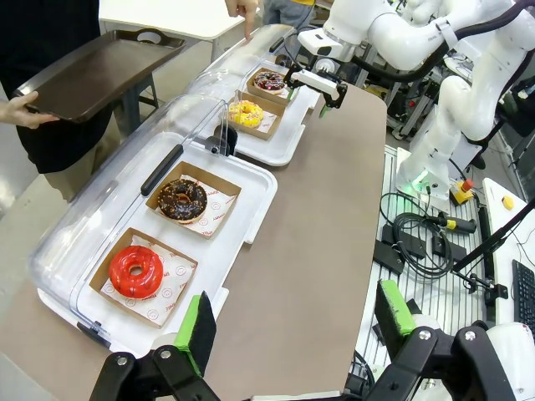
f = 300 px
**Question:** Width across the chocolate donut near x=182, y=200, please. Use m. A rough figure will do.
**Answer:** The chocolate donut near x=182, y=200: about 0.09 meters.

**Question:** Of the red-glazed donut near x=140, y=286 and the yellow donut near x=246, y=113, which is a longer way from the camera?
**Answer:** It would be the yellow donut.

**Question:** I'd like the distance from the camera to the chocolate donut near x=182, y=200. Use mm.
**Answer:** 557 millimeters, roughly.

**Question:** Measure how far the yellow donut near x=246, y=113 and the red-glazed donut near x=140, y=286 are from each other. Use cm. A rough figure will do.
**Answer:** Close to 50 centimeters.

